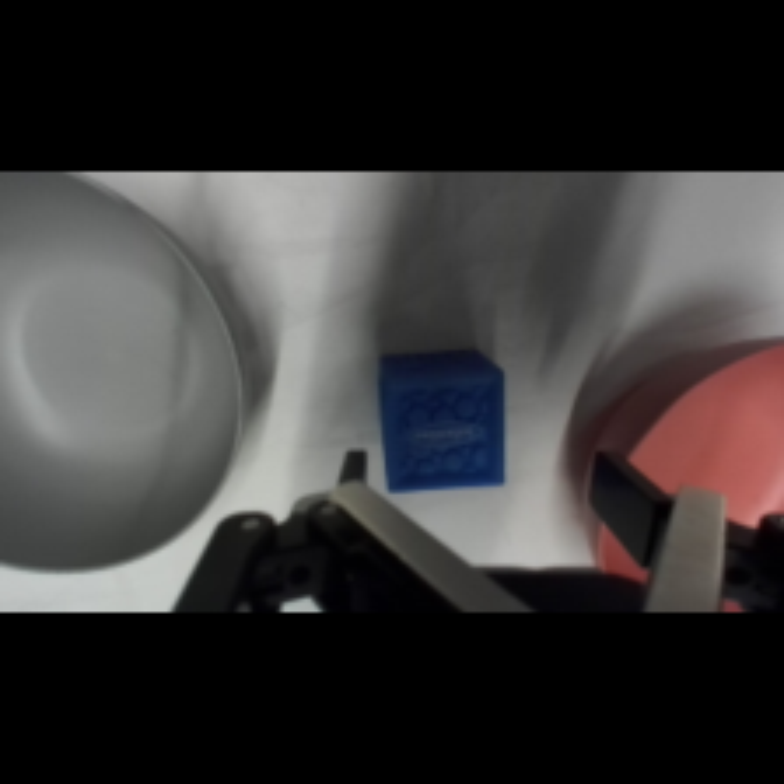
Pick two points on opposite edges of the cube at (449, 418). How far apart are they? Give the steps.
True size ≈ 5.5 cm
Opposite edges: (381, 424), (503, 415)
Apparent size = √((503 − 381)² + (424 − 415)²) = 122 px
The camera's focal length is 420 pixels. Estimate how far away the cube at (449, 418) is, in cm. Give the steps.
Distance = focal length × true size / apparent size = 420 × 5.5 / 122 = 18.9 cm
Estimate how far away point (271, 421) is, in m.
0.239
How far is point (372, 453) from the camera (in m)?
0.246
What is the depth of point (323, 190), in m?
0.207
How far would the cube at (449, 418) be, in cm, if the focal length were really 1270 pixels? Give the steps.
Distance = focal length × true size / apparent size = 1270 × 5.5 / 122 = 57.3 cm
